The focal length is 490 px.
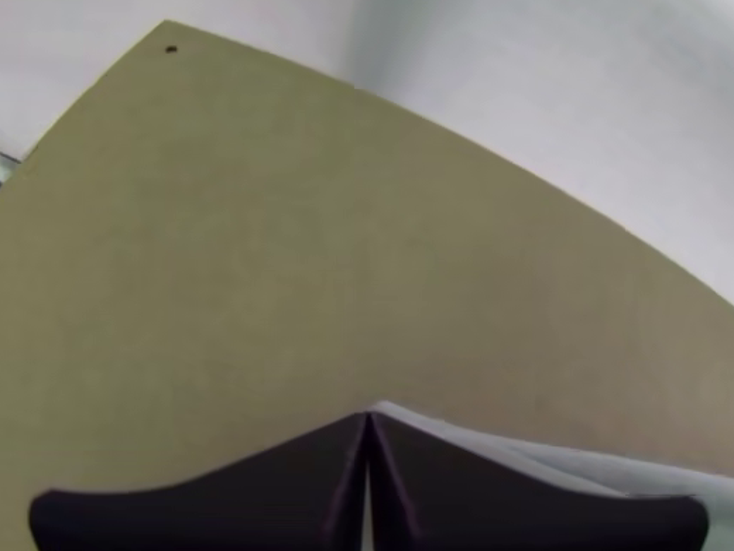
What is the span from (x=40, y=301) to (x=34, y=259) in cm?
2.2

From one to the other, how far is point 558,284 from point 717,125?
18.4cm

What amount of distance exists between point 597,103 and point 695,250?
0.168 meters

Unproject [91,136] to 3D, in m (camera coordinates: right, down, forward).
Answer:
(-0.141, -0.073, 0.214)

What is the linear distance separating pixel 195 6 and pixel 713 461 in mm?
471

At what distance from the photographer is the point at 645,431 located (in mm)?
218

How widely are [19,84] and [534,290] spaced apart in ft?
1.851

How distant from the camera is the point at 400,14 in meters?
0.293

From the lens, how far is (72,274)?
0.181m

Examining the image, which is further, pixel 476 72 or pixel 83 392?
pixel 476 72

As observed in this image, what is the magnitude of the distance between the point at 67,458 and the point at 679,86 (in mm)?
391

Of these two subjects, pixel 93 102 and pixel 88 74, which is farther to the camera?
pixel 88 74

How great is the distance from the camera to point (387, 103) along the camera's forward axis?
0.893ft

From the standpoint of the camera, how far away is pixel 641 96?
27.8 centimetres

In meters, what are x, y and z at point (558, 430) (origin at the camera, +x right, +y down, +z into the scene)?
(0.089, 0.071, 0.206)

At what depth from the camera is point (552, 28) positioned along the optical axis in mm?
266

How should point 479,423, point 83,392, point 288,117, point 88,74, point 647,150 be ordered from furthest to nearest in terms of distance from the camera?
point 88,74 > point 647,150 > point 288,117 > point 479,423 > point 83,392

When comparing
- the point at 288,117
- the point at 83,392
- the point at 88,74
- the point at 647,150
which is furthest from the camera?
the point at 88,74

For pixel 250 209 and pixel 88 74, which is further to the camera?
pixel 88 74

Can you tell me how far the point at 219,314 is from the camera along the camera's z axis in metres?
0.191

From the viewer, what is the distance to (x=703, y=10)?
0.686 feet

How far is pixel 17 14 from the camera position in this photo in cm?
33.5

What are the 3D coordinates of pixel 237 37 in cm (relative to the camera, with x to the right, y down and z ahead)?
(-9.9, -18.5, 33.6)
